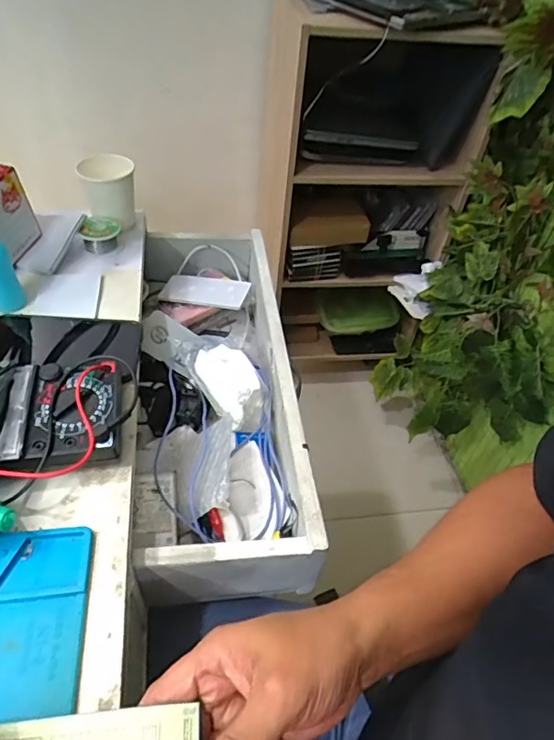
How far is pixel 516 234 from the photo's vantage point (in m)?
0.915

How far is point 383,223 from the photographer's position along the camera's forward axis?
4.022 feet

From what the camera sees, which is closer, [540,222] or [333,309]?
[540,222]

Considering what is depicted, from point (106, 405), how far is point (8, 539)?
0.124m

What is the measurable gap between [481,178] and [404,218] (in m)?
0.246

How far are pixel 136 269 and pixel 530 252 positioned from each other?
2.287 feet

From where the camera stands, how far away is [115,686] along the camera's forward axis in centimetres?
32.7

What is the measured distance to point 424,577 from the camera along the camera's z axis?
1.161 ft

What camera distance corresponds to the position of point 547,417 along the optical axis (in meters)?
0.966

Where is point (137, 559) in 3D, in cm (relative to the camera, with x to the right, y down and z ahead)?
(-11.1, 15.0, 40.5)

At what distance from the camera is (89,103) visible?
4.733 feet

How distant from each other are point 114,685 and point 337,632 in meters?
0.148

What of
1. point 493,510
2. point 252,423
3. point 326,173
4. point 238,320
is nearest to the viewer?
point 493,510

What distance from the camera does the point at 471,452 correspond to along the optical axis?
4.073ft

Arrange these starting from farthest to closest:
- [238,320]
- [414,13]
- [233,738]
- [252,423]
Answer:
[414,13], [238,320], [252,423], [233,738]

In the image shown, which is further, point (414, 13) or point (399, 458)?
point (399, 458)

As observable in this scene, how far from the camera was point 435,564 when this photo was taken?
0.363m

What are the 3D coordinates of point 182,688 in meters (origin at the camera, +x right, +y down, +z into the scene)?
(-0.056, 0.187, 0.301)

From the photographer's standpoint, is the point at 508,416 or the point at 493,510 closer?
the point at 493,510

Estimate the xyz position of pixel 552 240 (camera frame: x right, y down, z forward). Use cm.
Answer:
(47.7, -22.5, 88.3)

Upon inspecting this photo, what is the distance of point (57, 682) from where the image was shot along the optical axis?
32.1 cm

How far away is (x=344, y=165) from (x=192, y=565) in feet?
2.887

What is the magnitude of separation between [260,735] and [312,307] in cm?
113.8
